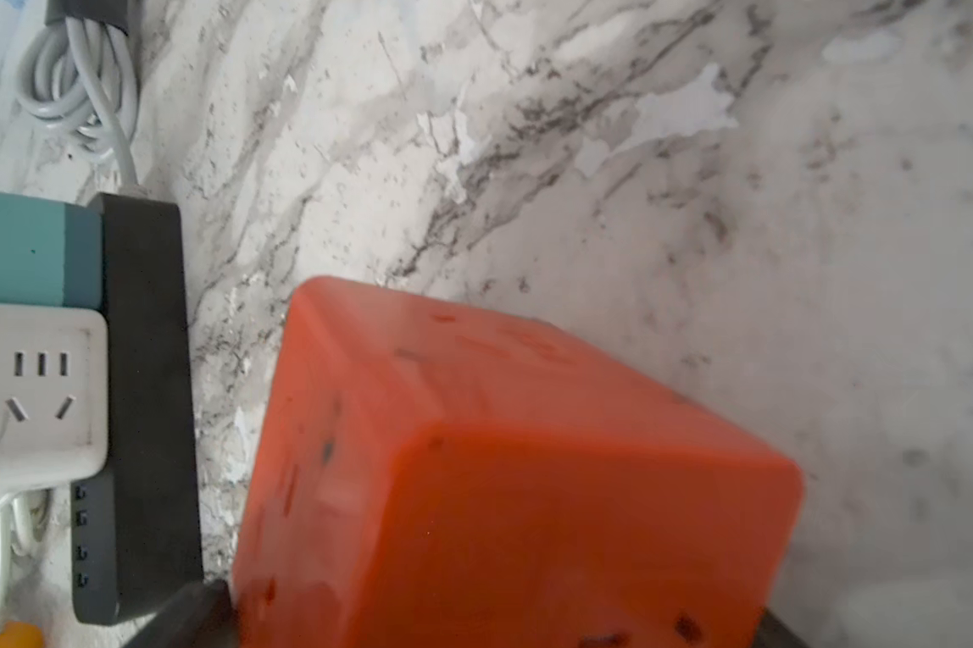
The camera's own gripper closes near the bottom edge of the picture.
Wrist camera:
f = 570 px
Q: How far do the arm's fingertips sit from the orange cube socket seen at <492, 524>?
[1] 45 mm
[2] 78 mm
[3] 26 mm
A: 1
